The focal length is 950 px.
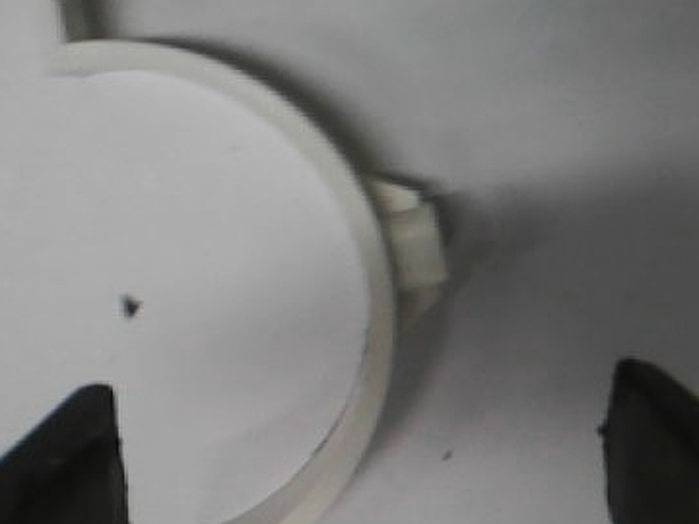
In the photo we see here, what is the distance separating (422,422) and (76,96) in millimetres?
110

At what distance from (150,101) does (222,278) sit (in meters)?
0.044

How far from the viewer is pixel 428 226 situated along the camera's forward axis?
207 millimetres

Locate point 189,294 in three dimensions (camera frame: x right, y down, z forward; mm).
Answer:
(-37, 7, 225)

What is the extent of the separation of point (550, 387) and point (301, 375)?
0.058m

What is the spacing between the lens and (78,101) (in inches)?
8.59

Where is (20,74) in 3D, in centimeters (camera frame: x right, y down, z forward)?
(-7.5, -4.3, 21.8)

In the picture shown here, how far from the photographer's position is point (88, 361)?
22.8 cm

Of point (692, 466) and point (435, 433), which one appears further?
point (435, 433)

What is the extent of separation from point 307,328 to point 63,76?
0.081 meters

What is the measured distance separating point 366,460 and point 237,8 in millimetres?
110

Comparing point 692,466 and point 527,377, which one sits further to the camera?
point 527,377

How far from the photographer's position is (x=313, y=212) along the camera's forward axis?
0.221 m

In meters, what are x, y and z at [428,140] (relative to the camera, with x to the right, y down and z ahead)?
(0.018, -0.028, 0.218)

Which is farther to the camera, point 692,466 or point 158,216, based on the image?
point 158,216

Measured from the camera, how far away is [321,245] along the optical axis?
8.75 inches

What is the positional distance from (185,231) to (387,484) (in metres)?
0.076

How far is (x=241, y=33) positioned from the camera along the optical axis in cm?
21.5

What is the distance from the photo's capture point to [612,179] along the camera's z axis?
0.219 meters

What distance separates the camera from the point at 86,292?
0.738ft

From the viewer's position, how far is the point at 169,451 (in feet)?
0.756
